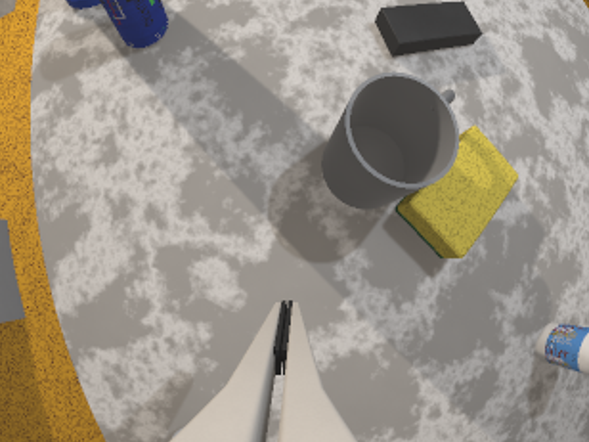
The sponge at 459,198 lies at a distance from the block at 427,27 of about 18.2 cm.
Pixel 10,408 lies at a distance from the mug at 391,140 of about 178.8 cm.
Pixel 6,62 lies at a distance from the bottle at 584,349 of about 211.7 cm.
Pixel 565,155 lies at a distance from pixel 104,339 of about 53.8 cm.
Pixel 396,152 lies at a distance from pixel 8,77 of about 178.9 cm.
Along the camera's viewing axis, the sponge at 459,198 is 26.5 cm out.
